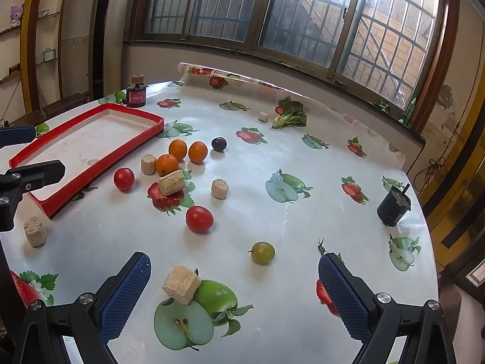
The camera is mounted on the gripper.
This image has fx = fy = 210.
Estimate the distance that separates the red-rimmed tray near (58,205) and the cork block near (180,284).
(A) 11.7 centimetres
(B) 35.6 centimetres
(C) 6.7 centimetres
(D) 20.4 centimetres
D

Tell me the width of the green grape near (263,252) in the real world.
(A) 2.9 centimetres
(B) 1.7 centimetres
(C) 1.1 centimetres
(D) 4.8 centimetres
A

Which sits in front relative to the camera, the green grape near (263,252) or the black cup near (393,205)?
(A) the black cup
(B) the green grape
B

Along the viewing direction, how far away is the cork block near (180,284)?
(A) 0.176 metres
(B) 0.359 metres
A

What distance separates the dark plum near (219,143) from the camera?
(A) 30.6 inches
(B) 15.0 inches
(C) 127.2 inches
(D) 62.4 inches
B

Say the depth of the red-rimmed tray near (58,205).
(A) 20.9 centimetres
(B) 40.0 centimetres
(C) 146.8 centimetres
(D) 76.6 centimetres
A

